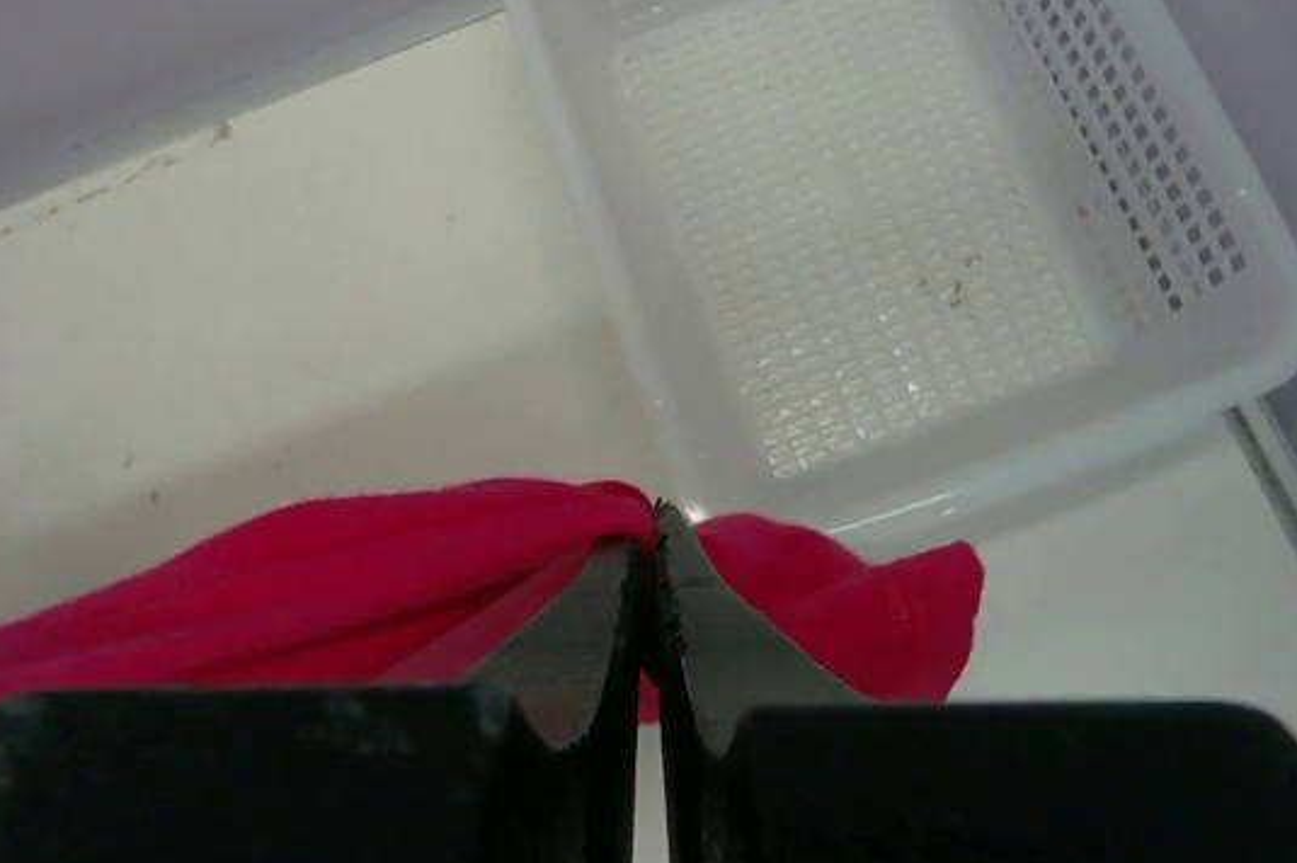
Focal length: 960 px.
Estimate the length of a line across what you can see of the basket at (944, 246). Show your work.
Actual span: about 26.3 cm
Edge pixels: (602, 253), (1177, 33)
Span in the image = sqrt((1177 - 602)^2 + (253 - 33)^2) = 616 px
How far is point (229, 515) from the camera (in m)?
0.507
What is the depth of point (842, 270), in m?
0.499
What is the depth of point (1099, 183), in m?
0.458
